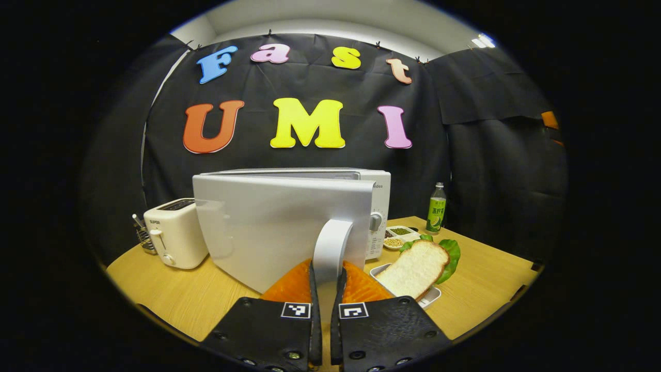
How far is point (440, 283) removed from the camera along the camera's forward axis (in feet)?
0.570

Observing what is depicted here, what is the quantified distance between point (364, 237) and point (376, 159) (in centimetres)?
74.6

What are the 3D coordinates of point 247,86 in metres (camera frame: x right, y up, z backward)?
(-0.422, 0.598, -0.613)

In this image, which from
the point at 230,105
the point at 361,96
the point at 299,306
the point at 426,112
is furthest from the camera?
the point at 426,112

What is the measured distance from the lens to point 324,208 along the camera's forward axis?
0.131 meters

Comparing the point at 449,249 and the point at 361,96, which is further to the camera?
the point at 361,96

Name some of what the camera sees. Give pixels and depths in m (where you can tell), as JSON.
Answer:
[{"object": "shallow white tray", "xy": [430, 296], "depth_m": 0.177}, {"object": "microwave", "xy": [288, 222], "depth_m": 0.142}, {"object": "wooden table", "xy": [170, 294]}]

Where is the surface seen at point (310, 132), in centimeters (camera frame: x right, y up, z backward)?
(-9.1, 30.4, -73.5)

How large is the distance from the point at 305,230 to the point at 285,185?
0.049 meters

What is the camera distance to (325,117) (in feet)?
2.452

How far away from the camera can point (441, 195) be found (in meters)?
0.483

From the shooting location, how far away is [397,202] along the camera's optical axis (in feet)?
2.839

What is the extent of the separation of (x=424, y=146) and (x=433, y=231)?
0.632 m

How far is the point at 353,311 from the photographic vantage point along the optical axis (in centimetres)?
5.8

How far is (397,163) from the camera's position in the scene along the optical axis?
83.8cm

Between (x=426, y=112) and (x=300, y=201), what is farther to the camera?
(x=426, y=112)

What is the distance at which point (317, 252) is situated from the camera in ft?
0.362

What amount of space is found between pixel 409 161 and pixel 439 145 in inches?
12.12
